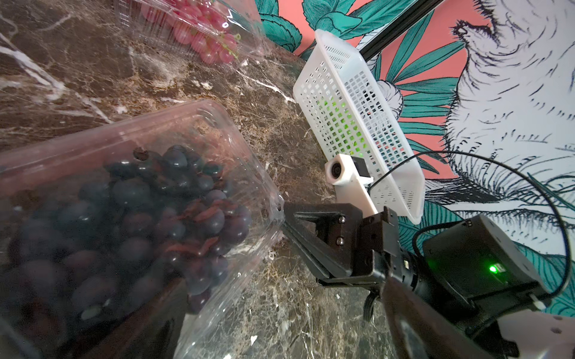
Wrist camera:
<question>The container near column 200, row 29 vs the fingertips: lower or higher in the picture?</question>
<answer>Higher</answer>
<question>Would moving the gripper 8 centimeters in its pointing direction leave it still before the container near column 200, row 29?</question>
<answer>Yes</answer>
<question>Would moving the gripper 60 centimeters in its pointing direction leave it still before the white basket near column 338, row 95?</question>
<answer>No</answer>
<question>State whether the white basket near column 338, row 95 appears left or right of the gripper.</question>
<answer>Right</answer>
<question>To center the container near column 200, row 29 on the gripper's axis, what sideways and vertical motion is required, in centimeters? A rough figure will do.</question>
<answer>9 centimeters to the left and 12 centimeters up</answer>
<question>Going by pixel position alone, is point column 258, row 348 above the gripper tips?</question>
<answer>No</answer>
